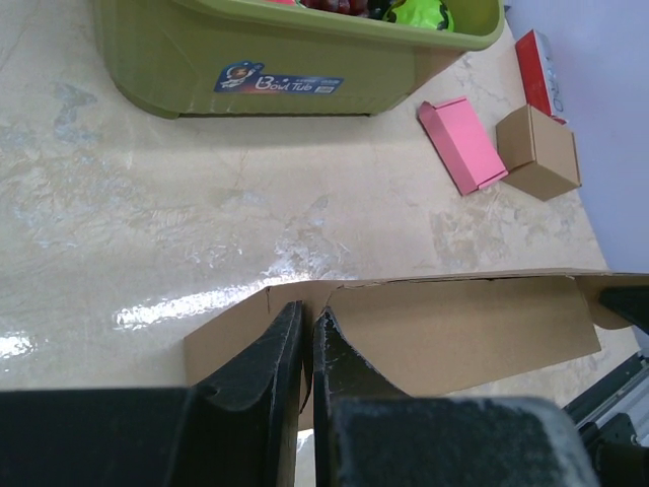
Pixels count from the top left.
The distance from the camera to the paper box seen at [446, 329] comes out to 23.8 cm.
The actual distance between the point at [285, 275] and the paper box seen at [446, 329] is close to 18.7 cm.
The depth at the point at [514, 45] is 75.1 cm.
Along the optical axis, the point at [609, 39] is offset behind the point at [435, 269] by 19.5 cm.
